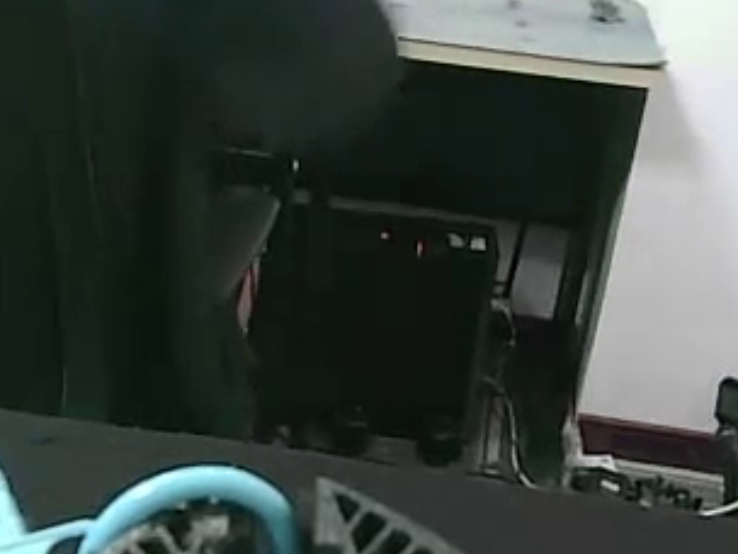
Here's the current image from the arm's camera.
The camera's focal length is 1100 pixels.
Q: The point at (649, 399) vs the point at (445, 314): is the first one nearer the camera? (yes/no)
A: no
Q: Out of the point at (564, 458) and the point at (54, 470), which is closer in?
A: It looks like the point at (54, 470) is nearer.
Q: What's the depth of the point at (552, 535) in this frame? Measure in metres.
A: The camera is 0.40 m from the point at (552, 535).
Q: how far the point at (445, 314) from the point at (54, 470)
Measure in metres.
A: About 1.09 m, straight-line.
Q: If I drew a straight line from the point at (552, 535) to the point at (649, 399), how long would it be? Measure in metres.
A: ~1.39 m
